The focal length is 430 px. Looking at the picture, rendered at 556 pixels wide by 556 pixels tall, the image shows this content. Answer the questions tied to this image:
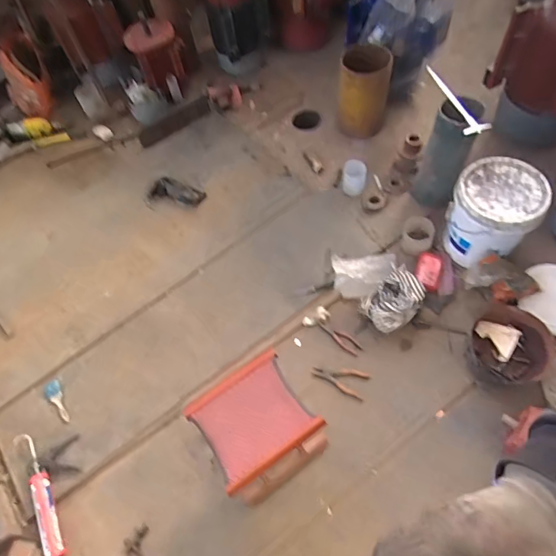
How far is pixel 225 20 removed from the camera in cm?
200.5

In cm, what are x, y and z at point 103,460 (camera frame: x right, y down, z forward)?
(-56.3, 59.0, 140.5)

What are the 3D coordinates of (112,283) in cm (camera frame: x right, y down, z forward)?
(-66.4, 2.3, 174.4)

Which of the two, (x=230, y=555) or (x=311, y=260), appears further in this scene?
(x=311, y=260)

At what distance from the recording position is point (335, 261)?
1599 millimetres

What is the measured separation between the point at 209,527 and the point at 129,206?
1295 millimetres

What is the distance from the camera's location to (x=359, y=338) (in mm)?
1533

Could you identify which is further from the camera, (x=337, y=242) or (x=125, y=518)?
(x=337, y=242)

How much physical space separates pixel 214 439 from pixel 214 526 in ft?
1.138

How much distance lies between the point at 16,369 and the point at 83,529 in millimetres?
624

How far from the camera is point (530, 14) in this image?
1736 mm

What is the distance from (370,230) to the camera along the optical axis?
1.806 meters

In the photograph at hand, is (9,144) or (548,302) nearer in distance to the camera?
(548,302)

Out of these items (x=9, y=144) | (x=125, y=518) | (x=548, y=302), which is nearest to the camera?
(x=125, y=518)

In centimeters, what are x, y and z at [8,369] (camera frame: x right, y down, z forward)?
(-98.4, 33.4, 158.7)

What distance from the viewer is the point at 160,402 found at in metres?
1.505

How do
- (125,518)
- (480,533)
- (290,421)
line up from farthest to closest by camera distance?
(125,518), (290,421), (480,533)

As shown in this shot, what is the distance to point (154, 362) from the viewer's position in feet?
5.006

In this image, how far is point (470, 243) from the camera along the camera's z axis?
1.543 metres

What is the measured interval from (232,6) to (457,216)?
54.39 inches

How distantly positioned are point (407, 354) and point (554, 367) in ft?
1.479

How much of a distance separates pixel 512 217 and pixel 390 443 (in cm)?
81.2

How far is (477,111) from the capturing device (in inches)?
58.15
